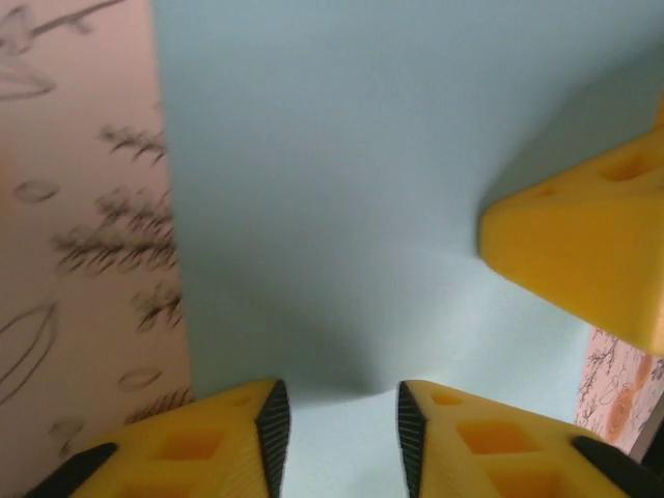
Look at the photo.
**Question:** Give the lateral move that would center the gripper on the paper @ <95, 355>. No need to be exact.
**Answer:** left 0.04 meters

